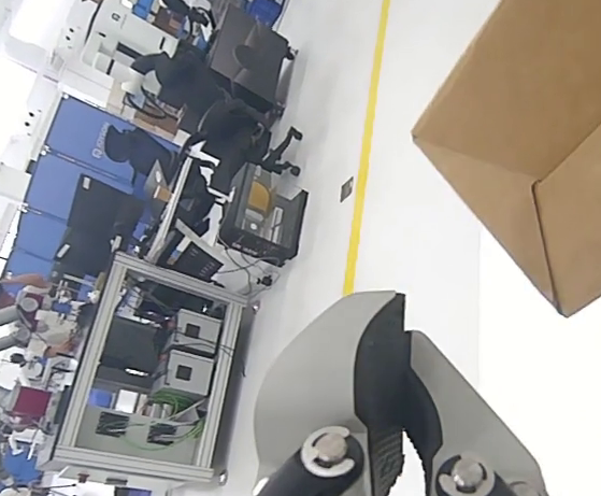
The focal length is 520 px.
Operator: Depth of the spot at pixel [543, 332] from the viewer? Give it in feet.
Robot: ~1.9 feet
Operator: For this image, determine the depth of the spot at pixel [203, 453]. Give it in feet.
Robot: ~9.8 feet
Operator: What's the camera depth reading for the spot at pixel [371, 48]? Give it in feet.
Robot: ~10.8 feet
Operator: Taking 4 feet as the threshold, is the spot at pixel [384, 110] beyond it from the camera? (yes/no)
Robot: yes
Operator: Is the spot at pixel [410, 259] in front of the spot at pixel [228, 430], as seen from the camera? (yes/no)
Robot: yes
